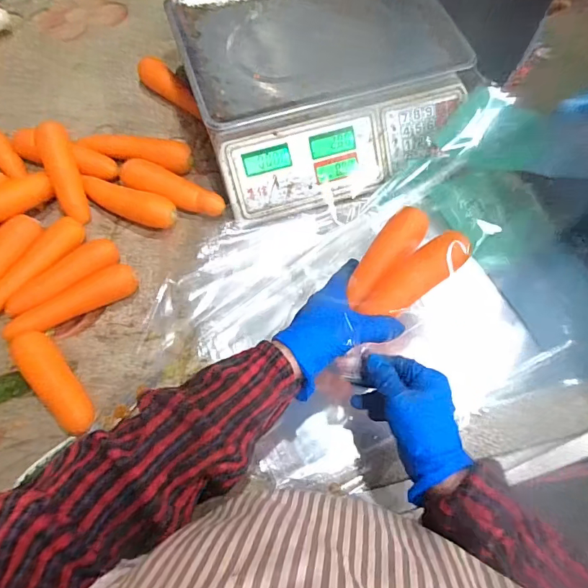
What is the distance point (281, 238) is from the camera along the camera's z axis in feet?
1.774

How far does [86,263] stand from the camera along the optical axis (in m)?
0.533

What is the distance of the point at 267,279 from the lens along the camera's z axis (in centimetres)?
52.9

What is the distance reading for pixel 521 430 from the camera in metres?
0.454

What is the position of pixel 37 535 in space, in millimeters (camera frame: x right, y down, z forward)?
(-150, 142, 268)

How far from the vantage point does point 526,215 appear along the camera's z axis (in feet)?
1.733

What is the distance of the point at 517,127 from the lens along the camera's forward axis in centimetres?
50.9

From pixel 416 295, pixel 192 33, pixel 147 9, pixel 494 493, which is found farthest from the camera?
pixel 147 9

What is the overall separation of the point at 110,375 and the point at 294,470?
0.224 meters

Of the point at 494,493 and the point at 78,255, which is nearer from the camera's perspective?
the point at 494,493

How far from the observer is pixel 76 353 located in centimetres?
50.8

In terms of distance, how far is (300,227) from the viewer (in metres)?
0.541

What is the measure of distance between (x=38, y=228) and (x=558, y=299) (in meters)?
0.595

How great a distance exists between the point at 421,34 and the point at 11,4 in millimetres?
615

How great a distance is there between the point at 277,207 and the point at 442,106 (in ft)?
0.780

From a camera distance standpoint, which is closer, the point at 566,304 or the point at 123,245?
the point at 566,304

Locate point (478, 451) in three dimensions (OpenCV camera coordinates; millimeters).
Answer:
(186, 158, 447)

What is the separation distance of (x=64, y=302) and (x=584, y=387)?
573 millimetres

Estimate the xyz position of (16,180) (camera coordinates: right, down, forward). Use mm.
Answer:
(-327, -134, 546)

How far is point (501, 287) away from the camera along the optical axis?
500mm

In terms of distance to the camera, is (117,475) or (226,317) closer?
(117,475)

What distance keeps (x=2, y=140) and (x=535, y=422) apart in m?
0.700

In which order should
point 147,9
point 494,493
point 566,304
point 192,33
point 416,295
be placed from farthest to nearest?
point 147,9
point 192,33
point 566,304
point 416,295
point 494,493
